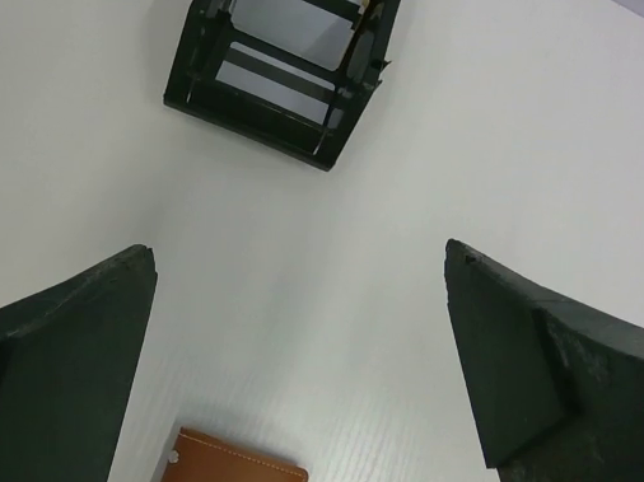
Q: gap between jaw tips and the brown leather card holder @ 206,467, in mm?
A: 195 mm
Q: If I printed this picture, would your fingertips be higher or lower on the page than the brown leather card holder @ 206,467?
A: higher
